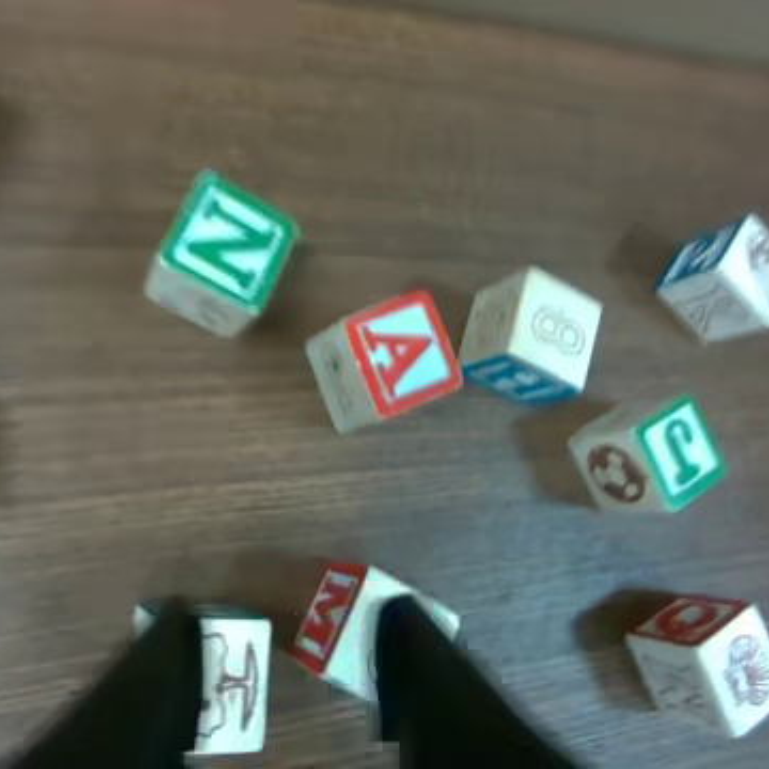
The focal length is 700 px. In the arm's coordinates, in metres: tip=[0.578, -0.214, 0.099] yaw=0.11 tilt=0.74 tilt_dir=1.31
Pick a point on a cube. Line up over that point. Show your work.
Cube: pixel (387, 357)
Where the gripper would land: (177, 586)
Error right in the picture ≈ 0.049 m
Error up in the picture ≈ 0.061 m
Picture right, in the arm's axes = (cos(yaw), sin(yaw)) = (cos(0.11), sin(0.11)) = (0.994, 0.110)
Picture up, in the arm's axes = (-sin(yaw), cos(yaw)) = (-0.110, 0.994)
Move = error right × picture right + error up × picture up = 0.049 × (0.994, 0.110) + 0.061 × (-0.110, 0.994) = (0.042, 0.066) m
Target = tip + move = (0.578, -0.214) + (0.042, 0.066) = (0.620, -0.148) m
Length of the move = √(0.042² + 0.066²) = 0.078 m
Lined up before moving (within 0.02 m)? 0.078 ≥ 0.02, so no
